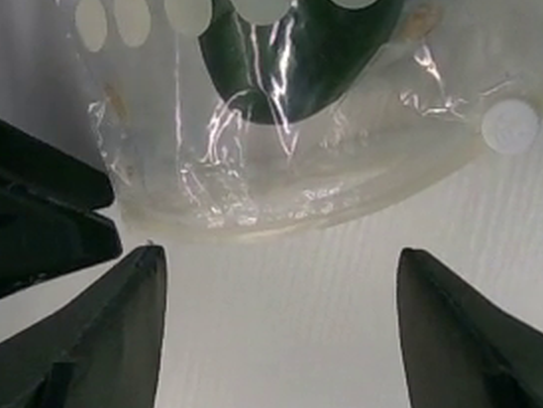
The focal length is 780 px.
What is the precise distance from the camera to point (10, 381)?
0.282 feet

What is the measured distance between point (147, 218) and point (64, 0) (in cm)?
9.4

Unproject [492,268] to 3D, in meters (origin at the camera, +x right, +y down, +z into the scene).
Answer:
(0.072, 0.021, 0.254)

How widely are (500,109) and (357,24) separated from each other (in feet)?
0.17

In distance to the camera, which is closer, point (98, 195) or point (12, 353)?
point (12, 353)

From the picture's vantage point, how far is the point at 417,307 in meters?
0.13

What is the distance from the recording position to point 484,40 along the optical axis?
0.772ft

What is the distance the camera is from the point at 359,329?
0.936 feet

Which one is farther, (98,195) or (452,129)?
(98,195)

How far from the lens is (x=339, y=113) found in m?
0.26

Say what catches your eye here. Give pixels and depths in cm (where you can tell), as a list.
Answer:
- bag (165, 105)
- zipper (280, 212): 28.4 cm

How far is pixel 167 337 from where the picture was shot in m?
0.33

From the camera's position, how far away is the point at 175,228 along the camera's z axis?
1.021 feet

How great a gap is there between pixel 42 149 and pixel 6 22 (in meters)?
0.07

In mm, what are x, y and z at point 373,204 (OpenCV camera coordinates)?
(35, 0, 269)

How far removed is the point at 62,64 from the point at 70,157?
43 mm

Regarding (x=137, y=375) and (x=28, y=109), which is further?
(x=28, y=109)

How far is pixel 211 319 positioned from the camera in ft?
1.04
